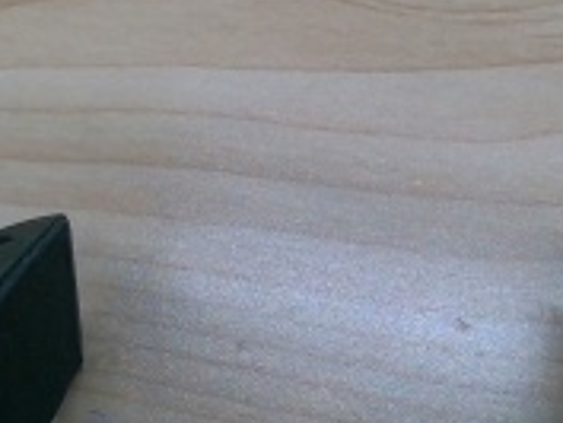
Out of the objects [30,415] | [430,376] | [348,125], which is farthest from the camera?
[348,125]

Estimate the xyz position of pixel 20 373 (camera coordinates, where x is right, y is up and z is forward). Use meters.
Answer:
(-0.027, -0.017, 0.070)

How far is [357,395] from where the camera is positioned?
0.10 m

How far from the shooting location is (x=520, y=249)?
107mm

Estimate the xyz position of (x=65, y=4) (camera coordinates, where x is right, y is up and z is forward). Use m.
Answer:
(-0.041, 0.039, 0.133)

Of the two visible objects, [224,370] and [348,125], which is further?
[348,125]

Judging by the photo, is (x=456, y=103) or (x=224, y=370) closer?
(x=224, y=370)

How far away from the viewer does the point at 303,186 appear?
113mm

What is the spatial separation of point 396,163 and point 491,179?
0.62 inches

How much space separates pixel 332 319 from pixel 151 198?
0.04 m

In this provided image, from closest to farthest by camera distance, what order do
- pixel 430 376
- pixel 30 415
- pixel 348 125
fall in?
pixel 30 415, pixel 430 376, pixel 348 125

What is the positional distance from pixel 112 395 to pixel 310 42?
7.1cm

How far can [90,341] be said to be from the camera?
0.10 m

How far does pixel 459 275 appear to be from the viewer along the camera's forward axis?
0.11 m

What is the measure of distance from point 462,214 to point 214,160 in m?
0.04

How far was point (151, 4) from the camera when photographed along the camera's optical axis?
133 millimetres

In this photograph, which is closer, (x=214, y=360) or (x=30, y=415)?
(x=30, y=415)

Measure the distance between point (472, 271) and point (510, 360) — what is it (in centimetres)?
1.5

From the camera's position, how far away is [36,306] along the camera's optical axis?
2.92 inches

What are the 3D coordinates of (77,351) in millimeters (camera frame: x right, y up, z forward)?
(-29, -20, 97)

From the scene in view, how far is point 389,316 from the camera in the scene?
4.03 inches

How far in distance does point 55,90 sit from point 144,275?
4.0 centimetres

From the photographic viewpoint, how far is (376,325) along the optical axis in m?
0.10
